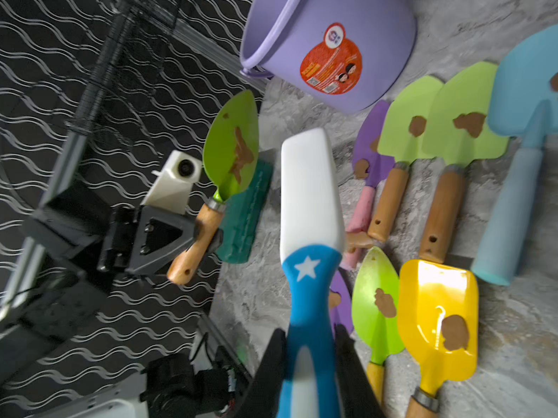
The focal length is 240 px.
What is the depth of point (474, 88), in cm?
23.9
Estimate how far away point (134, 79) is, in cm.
62.0
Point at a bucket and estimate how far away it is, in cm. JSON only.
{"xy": [335, 46], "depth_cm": 27.4}
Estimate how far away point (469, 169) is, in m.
0.230
